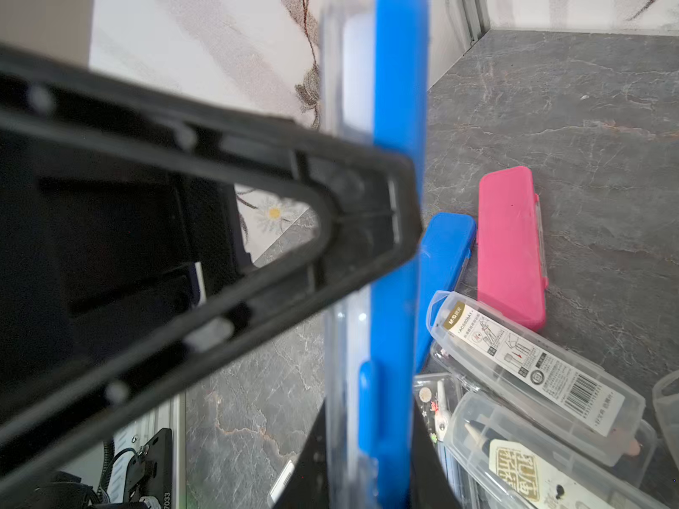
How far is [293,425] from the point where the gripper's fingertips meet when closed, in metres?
0.252

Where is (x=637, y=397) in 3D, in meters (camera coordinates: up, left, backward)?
(-0.073, -0.163, -0.144)

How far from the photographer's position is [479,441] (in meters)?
0.176

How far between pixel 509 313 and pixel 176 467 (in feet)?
1.383

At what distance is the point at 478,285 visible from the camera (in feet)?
0.782

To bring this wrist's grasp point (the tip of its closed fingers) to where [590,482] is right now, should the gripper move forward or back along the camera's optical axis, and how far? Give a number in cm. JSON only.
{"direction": "forward", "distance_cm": 4.1}

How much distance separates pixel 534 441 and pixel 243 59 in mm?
511

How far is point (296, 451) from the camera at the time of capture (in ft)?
0.967

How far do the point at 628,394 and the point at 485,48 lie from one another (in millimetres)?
492

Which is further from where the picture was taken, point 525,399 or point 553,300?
point 553,300

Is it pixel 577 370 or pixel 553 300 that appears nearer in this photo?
pixel 577 370

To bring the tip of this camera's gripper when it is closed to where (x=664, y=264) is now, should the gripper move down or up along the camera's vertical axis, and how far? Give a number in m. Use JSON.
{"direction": "up", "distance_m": 0.041}

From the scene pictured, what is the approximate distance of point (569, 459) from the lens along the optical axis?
0.148 m

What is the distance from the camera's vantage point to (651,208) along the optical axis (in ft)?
0.690

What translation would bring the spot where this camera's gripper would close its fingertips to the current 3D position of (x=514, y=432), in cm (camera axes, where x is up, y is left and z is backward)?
(-5.3, -9.8, -7.2)

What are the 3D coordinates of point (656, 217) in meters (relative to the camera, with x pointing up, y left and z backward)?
(0.027, -0.252, -0.206)

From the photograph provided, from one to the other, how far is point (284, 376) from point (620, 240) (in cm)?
35.3

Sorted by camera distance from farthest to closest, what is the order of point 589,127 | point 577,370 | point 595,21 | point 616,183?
point 595,21, point 589,127, point 616,183, point 577,370

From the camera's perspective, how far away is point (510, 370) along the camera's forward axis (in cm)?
18.3

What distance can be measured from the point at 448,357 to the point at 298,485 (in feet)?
0.626

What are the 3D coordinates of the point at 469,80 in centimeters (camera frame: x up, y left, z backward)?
(25.4, -20.5, -42.6)

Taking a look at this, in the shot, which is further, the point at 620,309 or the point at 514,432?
the point at 620,309

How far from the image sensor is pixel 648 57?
272 mm

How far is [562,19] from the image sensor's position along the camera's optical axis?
37.0 centimetres

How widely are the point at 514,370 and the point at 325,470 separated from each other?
0.165 metres

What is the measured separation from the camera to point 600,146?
25.8 cm

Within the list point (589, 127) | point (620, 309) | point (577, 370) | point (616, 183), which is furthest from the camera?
point (589, 127)
